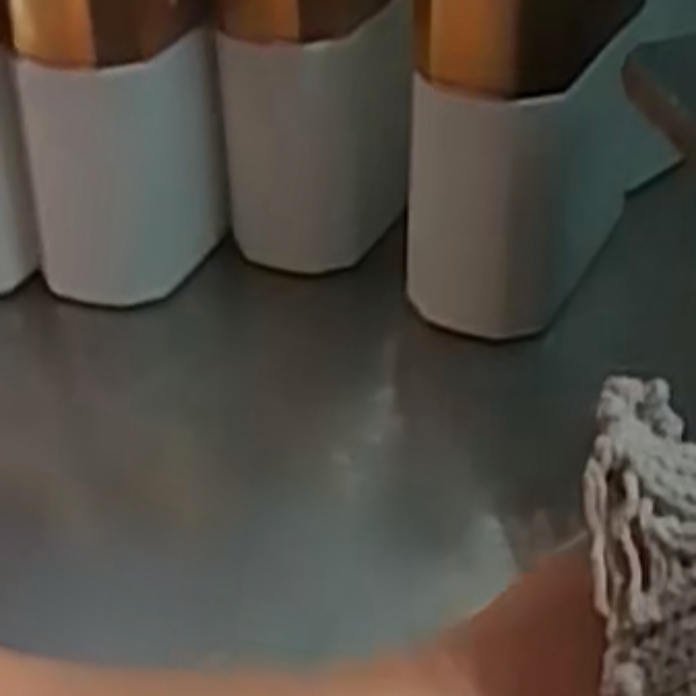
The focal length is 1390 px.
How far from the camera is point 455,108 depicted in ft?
1.35

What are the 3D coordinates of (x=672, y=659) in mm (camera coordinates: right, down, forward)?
(32, 31, 136)

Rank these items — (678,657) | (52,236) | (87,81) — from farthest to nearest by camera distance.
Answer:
1. (52,236)
2. (87,81)
3. (678,657)

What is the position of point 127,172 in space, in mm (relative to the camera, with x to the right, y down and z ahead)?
(-70, -56, 446)

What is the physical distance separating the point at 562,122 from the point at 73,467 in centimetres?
21.7

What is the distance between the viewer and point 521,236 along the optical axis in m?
0.51

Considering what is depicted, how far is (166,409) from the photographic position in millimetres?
477

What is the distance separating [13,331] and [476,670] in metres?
0.36

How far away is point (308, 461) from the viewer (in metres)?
0.45

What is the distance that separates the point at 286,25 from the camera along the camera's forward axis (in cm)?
42.1

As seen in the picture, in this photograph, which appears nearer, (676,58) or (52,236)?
(676,58)

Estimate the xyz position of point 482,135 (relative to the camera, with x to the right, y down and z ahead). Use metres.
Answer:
(0.041, -0.065, 0.425)

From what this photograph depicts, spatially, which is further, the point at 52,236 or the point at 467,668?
the point at 52,236

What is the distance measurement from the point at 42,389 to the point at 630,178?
0.21 metres

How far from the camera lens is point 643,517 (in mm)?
138

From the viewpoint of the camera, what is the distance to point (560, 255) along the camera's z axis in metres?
0.52

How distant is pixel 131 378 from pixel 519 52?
0.561ft

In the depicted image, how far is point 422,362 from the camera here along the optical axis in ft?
1.49

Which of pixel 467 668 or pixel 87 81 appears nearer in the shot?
pixel 467 668

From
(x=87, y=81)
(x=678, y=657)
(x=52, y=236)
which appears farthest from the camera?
(x=52, y=236)

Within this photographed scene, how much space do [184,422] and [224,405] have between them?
1.5cm

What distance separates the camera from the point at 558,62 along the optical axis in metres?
0.43

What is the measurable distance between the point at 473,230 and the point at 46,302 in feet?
0.51
